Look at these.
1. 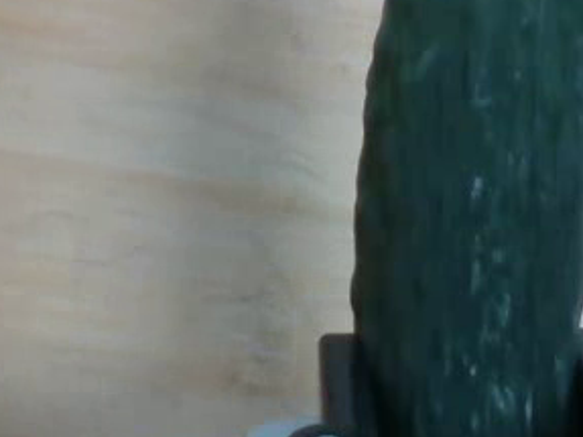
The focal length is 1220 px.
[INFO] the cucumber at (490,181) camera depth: 167 mm.
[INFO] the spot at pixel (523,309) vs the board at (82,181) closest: The spot at pixel (523,309).
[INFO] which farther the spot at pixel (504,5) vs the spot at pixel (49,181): The spot at pixel (49,181).
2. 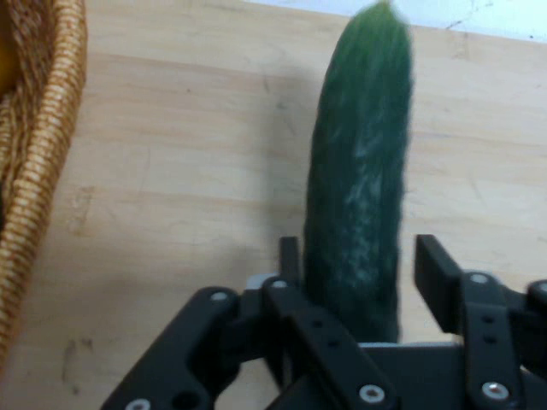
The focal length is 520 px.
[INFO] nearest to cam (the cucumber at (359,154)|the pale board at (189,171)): The cucumber.
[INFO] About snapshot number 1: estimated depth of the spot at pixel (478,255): 166 mm.
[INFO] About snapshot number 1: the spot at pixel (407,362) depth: 168 mm.
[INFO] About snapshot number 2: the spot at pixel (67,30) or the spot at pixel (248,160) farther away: The spot at pixel (248,160).
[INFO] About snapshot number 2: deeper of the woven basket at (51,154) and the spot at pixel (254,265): The spot at pixel (254,265).
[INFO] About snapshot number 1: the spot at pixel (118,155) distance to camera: 282 mm.
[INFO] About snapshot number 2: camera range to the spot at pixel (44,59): 235 mm.
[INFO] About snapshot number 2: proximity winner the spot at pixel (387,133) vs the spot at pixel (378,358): The spot at pixel (378,358).
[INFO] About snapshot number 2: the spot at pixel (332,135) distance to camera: 173 mm.
